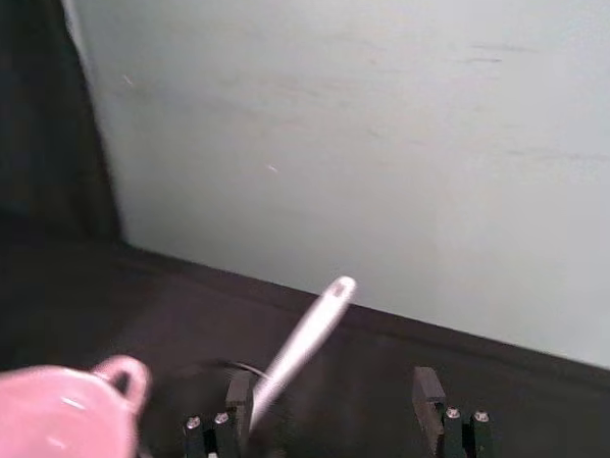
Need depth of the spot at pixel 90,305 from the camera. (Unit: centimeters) 48
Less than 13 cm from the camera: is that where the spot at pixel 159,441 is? no
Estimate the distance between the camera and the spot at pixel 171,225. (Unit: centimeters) 97
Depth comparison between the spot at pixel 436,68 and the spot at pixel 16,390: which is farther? spot at pixel 436,68
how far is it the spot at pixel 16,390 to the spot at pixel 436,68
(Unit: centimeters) 65
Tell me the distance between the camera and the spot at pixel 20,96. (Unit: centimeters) 80
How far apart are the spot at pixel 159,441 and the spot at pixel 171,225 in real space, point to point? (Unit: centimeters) 76
